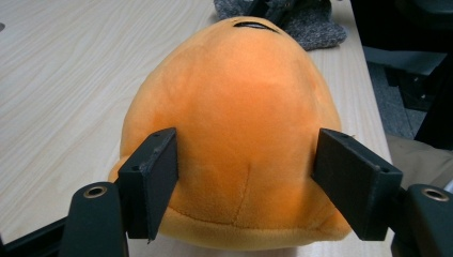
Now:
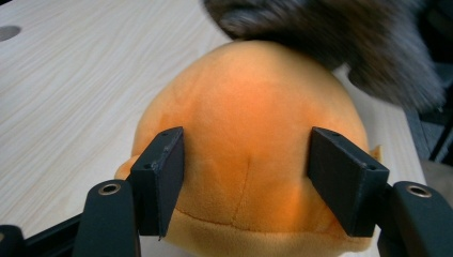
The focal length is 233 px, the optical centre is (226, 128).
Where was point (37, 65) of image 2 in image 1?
[24, 60]
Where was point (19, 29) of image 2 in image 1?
[4, 26]
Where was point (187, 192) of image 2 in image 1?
moved
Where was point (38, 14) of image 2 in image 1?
[22, 11]
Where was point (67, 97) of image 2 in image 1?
[55, 88]
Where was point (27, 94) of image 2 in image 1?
[14, 87]
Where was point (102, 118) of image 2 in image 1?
[89, 106]
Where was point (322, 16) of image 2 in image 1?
moved
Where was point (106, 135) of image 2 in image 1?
[93, 121]
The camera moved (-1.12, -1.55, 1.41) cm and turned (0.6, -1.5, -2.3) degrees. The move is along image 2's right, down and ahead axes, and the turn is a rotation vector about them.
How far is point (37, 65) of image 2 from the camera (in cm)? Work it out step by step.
In image 1: (24, 60)
Lens distortion: small
With the camera's turn undone = (24, 60) rotated by (-0.6, 1.5, 2.3) degrees = (38, 56)
Shift in y = 56 - 65 = -9 px, too small to triangulate
Depth by eye ~ 27.4 cm
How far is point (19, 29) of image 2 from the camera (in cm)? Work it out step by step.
In image 1: (4, 26)
Lens distortion: small
With the camera's turn undone = (4, 26) rotated by (-0.6, 1.5, 2.3) degrees = (20, 23)
Shift in y = 23 - 29 = -6 px, too small to triangulate
Depth by eye ~ 33.2 cm
